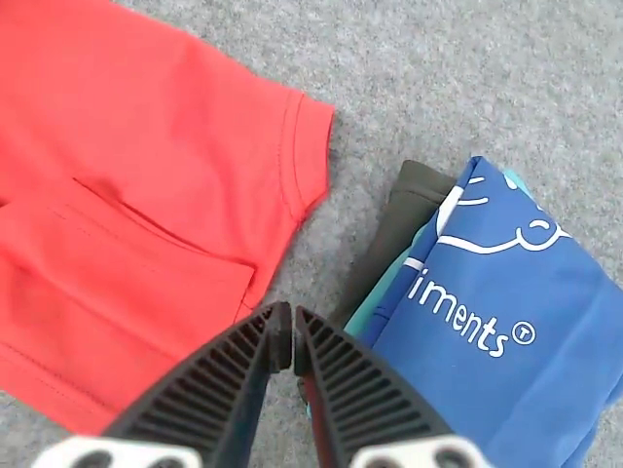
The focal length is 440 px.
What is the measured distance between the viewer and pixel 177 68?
8.53 inches

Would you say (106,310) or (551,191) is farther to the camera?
(551,191)

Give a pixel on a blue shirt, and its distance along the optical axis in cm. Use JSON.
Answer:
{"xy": [497, 322], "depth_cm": 22.4}

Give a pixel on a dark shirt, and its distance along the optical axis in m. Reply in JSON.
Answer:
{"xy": [405, 229], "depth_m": 0.261}

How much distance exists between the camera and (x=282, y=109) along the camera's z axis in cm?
22.0

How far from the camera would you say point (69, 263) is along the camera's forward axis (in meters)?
0.203

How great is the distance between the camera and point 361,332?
22.9 cm

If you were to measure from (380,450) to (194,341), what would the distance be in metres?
0.164

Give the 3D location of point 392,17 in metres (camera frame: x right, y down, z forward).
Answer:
(0.048, -0.144, 0.292)

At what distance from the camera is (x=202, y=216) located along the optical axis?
219mm

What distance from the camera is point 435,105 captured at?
0.297 metres

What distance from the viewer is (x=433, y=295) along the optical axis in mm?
218

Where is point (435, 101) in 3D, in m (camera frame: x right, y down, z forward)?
(0.078, -0.090, 0.297)

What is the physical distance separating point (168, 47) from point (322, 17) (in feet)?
0.345

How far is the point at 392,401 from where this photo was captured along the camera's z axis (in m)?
0.089

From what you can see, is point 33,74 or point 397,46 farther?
point 397,46

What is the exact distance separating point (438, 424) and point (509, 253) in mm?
164

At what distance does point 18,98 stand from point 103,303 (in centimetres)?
10.2

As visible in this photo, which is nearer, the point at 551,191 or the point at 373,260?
the point at 373,260
